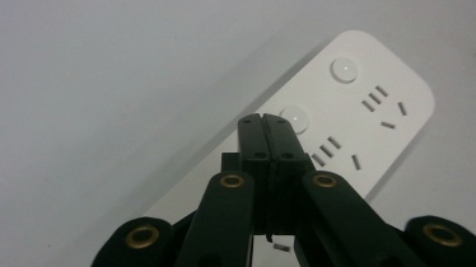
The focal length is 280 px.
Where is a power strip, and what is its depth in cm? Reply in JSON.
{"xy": [355, 103], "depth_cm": 14.9}
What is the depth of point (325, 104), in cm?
14.7
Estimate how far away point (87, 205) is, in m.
0.149
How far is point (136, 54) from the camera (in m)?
0.177
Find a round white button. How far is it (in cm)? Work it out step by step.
Position in the image: (293, 113)
Opposite edges: (287, 107), (306, 128)
Size in the image = √((306 - 287)² + (128 - 107)²) = 28 px
True size ≈ 1.4 cm
Distance = focal length · true size / size in the image = 280 · 1.4 / 28 = 14.0 cm
